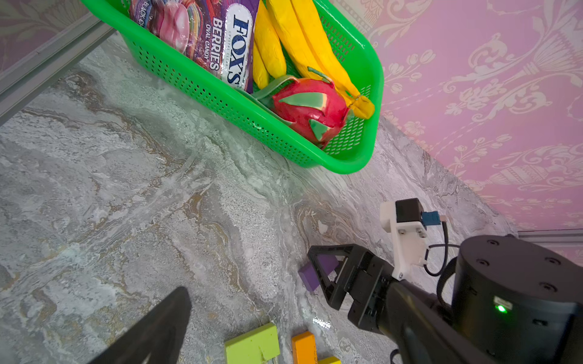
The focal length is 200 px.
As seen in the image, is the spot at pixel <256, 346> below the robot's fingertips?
Yep
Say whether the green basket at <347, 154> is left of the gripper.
Nope
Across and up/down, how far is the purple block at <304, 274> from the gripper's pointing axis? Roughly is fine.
2cm to the right and 15cm down
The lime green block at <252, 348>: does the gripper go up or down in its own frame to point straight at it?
Down
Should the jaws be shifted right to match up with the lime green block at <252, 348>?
Nope
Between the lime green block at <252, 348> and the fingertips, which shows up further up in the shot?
The fingertips
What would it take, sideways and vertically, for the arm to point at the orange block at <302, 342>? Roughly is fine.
2cm to the right and 20cm down
